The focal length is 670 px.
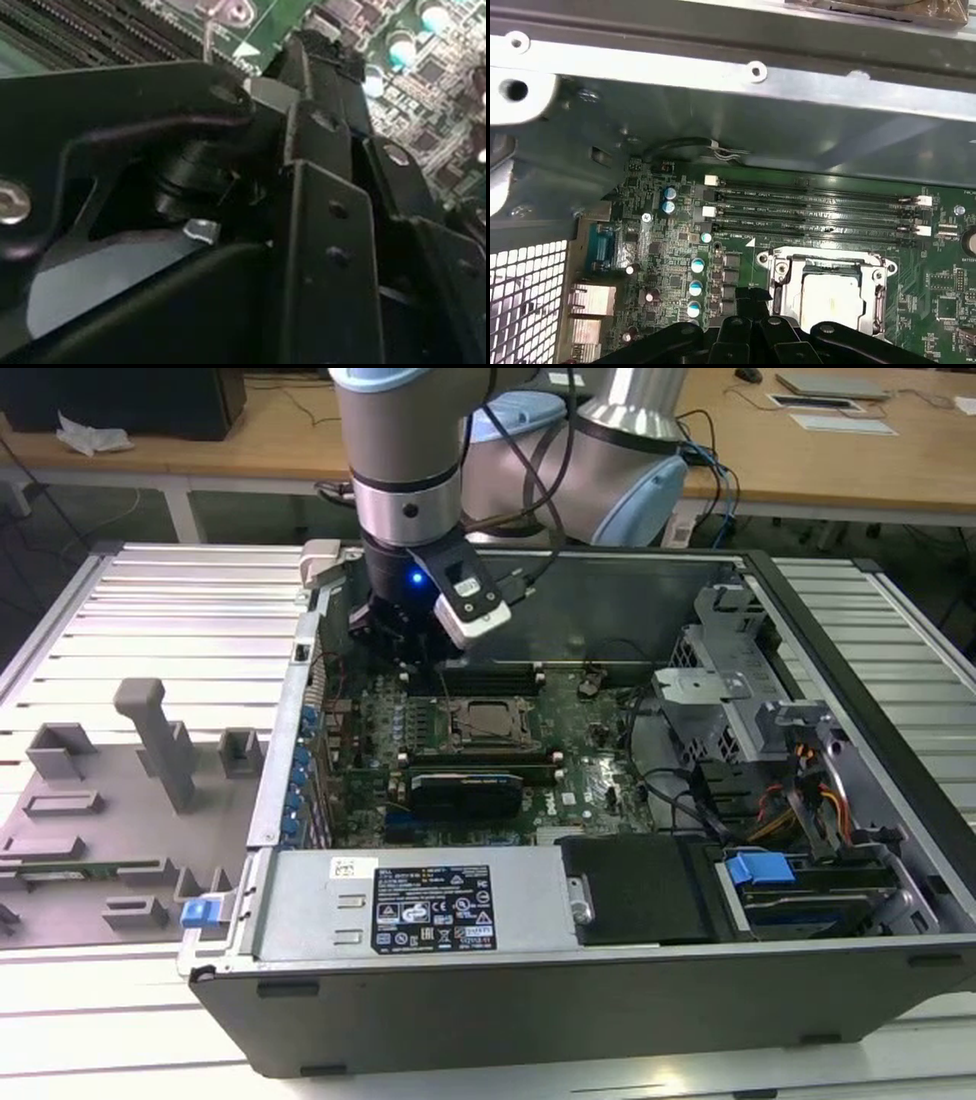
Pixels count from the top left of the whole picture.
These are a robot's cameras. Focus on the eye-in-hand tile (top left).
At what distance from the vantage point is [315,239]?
84 mm

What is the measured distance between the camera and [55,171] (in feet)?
0.26

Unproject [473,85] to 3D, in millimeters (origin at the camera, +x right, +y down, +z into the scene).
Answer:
(72, -30, 203)

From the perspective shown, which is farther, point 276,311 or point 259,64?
point 259,64

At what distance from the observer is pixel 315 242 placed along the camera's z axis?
0.08 metres

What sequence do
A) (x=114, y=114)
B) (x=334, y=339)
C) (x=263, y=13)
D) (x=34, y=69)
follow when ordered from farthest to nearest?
(x=34, y=69), (x=263, y=13), (x=114, y=114), (x=334, y=339)

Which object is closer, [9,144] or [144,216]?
[9,144]

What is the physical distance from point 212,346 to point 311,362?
11mm

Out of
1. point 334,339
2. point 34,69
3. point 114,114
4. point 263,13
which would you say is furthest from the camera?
point 34,69

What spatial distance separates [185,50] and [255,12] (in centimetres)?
2.6

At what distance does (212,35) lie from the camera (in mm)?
205

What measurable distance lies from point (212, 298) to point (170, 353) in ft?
0.03

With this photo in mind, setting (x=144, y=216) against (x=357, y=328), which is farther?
(x=144, y=216)

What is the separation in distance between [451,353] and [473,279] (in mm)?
14

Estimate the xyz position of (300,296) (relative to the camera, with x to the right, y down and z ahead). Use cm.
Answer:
(0.6, 1.2, 7.4)

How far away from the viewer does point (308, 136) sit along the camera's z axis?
11.1 centimetres

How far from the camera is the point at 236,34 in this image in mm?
203

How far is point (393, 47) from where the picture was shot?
0.19 meters

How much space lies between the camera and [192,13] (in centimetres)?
20.0

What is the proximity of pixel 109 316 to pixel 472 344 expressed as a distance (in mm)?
42

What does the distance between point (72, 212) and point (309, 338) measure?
42 millimetres

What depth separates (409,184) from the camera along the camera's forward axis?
0.12m

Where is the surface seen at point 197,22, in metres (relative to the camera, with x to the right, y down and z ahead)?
(-0.014, -0.049, 0.202)
